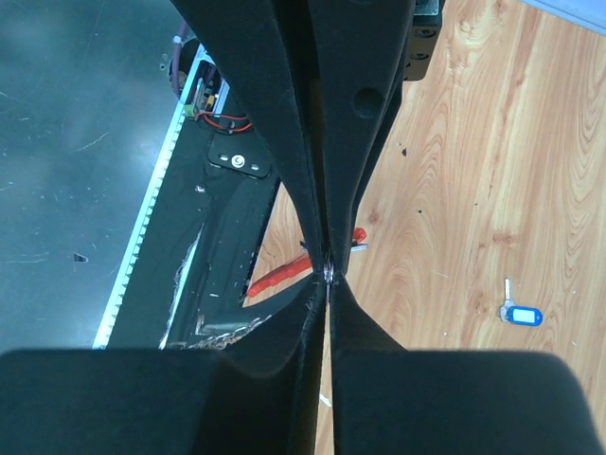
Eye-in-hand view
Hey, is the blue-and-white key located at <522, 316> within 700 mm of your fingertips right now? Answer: yep
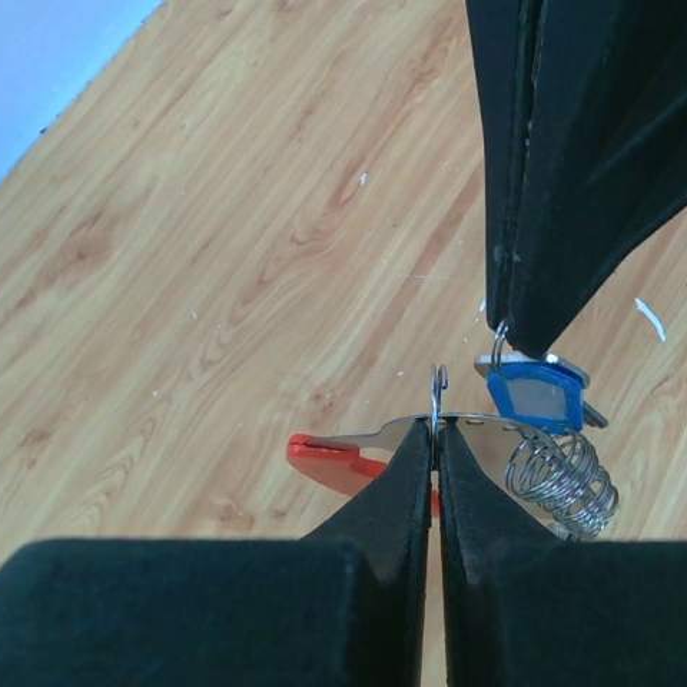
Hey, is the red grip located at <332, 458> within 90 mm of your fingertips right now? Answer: yep
